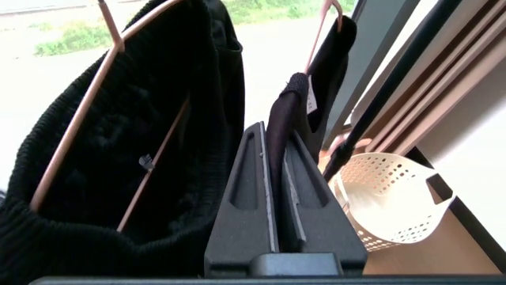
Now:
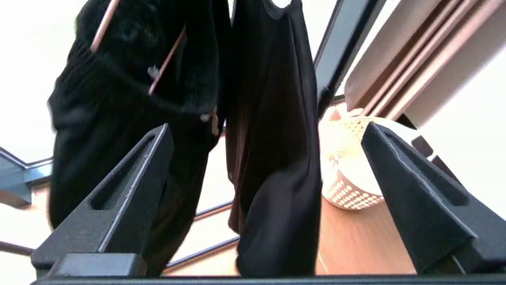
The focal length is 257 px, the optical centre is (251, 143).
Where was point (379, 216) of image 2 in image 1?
[393, 260]
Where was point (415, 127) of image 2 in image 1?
[430, 164]
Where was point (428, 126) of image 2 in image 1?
[444, 163]
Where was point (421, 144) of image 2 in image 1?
[438, 182]
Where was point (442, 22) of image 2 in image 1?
[458, 61]
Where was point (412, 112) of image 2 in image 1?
[423, 146]
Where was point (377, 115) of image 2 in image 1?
[387, 151]
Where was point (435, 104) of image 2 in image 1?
[449, 141]
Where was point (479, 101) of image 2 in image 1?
[499, 141]
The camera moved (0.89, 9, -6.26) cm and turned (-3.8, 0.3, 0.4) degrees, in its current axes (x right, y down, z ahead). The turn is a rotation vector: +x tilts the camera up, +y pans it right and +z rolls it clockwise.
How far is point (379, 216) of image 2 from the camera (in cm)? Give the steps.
In image 1: (393, 260)
Lens distortion: small
With the camera's turn undone = (393, 260) rotated by (3.8, -0.3, -0.4) degrees = (388, 239)
Disparity in y = 239 - 216 = 23 px
Pixels from centre = 239 - 143 = 96 px
Depth = (focal length * move down - pixels from centre * move ahead) / disparity = (257 * 9 - 96 * (-6.26)) / 23 = (2313 - (-600.96)) / 23 = 2913.96 / 23 = 126.7 cm
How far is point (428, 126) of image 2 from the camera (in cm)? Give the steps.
In image 1: (444, 163)
Lens distortion: small
With the camera's turn undone = (444, 163) rotated by (3.8, -0.3, -0.4) degrees = (441, 145)
Disparity in y = 145 - 126 = 19 px
Pixels from centre = 145 - 143 = 2 px
Depth = (focal length * move down - pixels from centre * move ahead) / disparity = (257 * 9 - 2 * (-6.26)) / 19 = (2313 - (-12.52)) / 19 = 2325.52 / 19 = 122.4 cm
